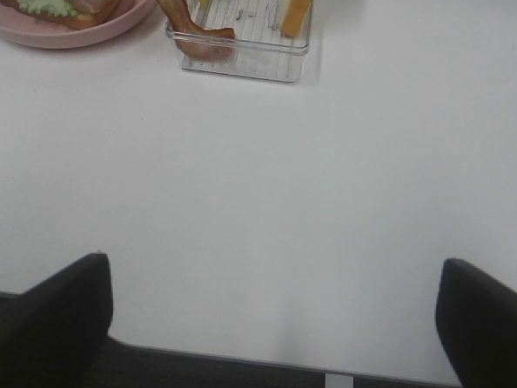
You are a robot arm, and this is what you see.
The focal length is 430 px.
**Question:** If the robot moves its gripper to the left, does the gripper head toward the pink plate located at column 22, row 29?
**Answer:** yes

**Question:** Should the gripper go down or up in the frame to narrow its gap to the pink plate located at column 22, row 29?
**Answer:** up

